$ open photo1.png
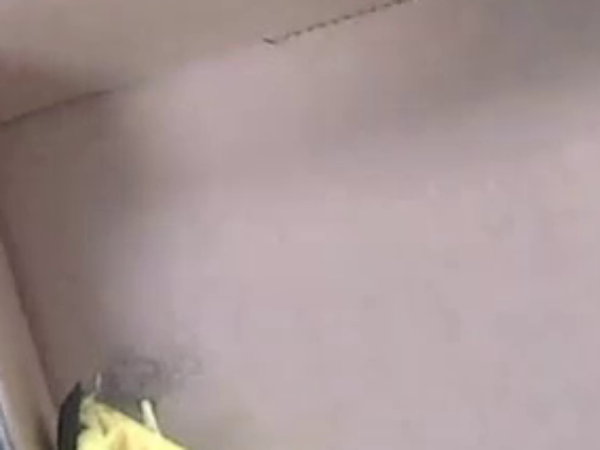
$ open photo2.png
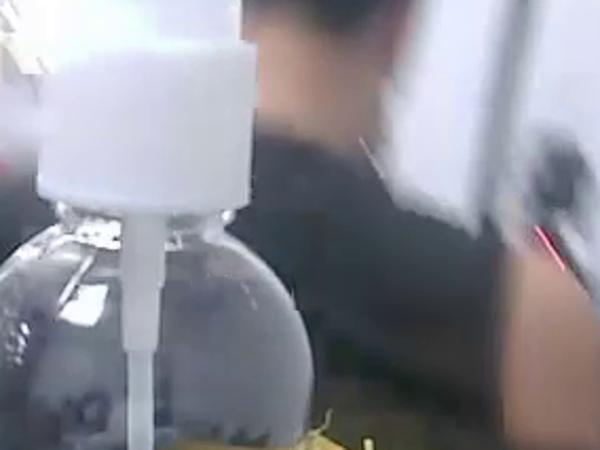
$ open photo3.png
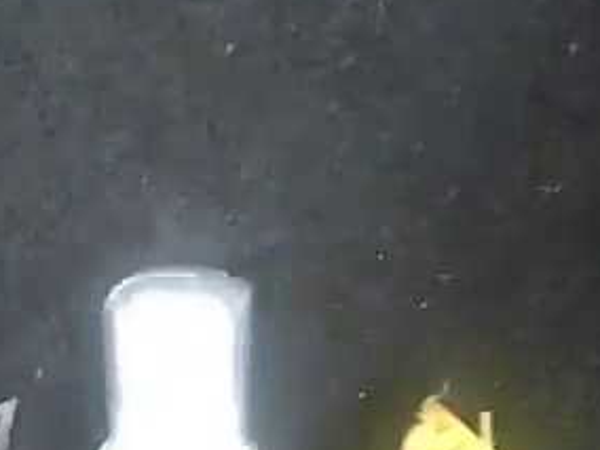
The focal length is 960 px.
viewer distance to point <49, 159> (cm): 12.5
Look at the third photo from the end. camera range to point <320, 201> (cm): 17.3
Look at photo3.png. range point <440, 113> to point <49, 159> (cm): 5.1
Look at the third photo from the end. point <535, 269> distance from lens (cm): 17.8
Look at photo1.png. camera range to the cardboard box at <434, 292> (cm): 17.4
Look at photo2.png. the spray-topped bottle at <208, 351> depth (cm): 9.9
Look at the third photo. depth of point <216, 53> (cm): 12.5
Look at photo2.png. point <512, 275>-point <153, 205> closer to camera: point <153, 205>
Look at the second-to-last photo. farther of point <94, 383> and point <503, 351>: point <503, 351>
